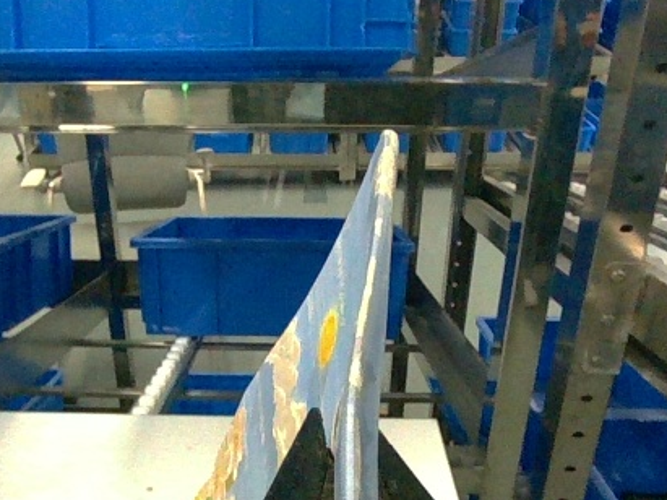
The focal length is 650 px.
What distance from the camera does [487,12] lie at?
3.747 ft

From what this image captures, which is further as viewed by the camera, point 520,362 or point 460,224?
point 460,224

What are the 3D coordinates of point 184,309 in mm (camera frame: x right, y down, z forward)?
(-250, 100, 1069)

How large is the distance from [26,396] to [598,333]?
0.804 meters

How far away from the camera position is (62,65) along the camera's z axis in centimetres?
56.2

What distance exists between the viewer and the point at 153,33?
537mm

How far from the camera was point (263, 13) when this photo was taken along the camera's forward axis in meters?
0.537

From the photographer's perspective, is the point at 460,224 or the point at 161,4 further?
the point at 460,224

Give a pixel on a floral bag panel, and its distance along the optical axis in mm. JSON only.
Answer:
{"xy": [309, 359], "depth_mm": 130}

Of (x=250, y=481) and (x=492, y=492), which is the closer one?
(x=250, y=481)

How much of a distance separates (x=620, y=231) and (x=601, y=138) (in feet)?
0.293

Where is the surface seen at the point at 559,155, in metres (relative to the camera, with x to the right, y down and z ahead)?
(0.200, -0.084, 0.600)

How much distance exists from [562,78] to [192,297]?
0.687 metres

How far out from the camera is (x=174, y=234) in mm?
1298

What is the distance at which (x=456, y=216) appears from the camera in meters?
1.241

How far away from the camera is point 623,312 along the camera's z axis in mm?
666

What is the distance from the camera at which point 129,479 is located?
583 millimetres

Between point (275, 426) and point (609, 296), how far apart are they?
593 millimetres
